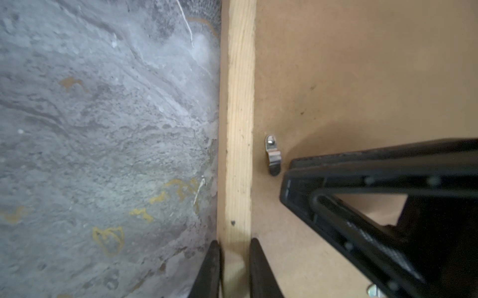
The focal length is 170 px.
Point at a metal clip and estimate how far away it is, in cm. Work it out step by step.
Location: (271, 144)
Edges: (270, 135), (277, 175)
Apparent span = sqrt((277 - 270)^2 + (175 - 135)^2) = 41 px
Real span ≈ 2.3 cm
Distance = focal length * real span / apparent span = 170 * 2.3 / 41 = 9.5 cm
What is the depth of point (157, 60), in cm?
9.1
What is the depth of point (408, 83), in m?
0.125
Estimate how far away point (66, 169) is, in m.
0.082
